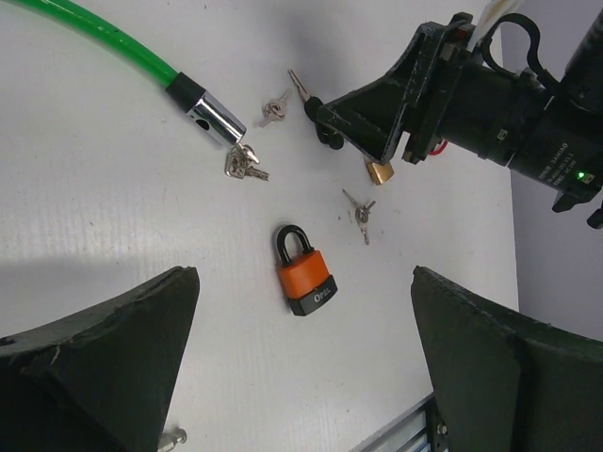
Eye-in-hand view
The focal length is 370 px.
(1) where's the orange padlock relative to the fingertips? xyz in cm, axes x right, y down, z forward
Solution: (0.4, 2.3, 15.4)
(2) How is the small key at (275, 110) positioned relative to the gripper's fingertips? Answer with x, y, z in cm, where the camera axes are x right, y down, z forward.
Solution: (-2.2, -11.8, 16.0)
